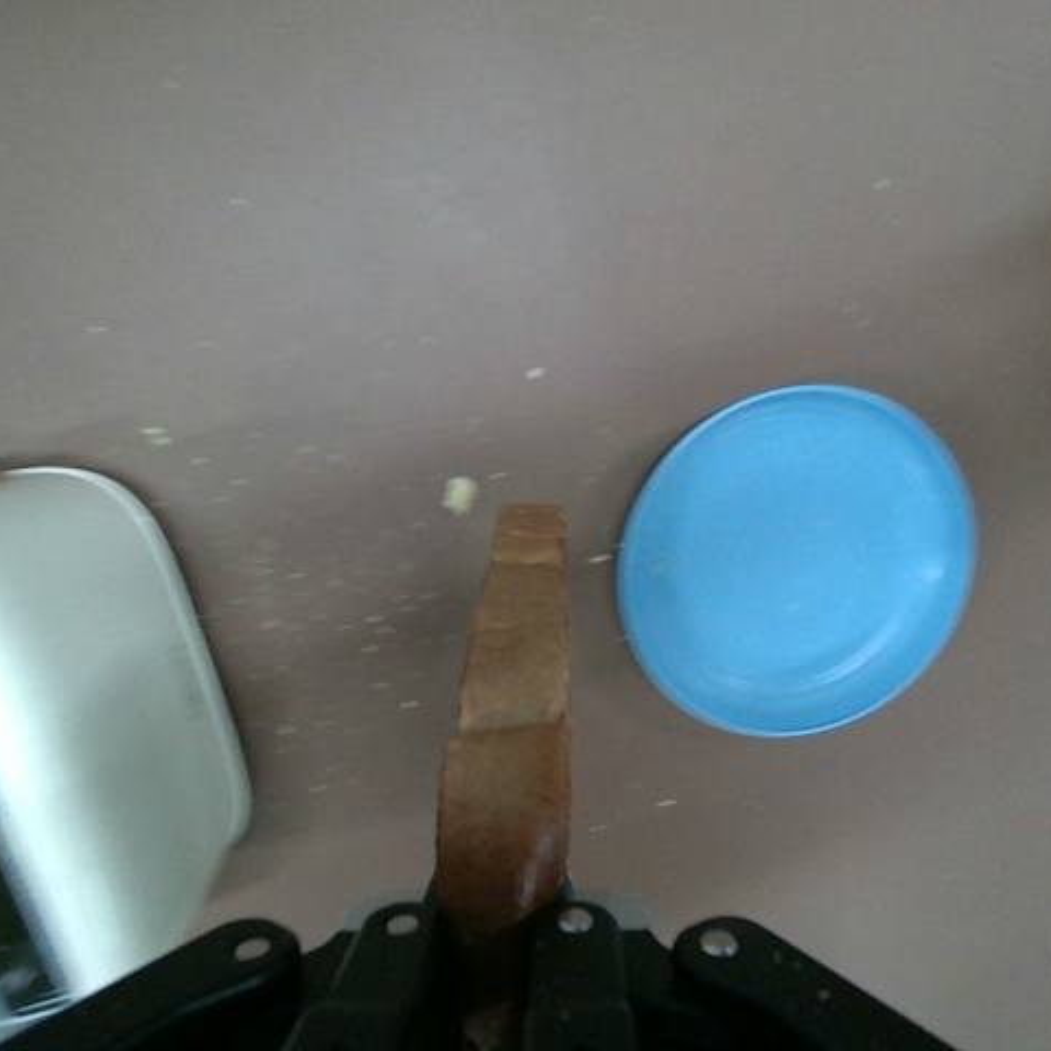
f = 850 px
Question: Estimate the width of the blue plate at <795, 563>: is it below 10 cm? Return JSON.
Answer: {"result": false}

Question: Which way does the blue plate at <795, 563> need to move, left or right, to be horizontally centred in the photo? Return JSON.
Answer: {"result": "left"}

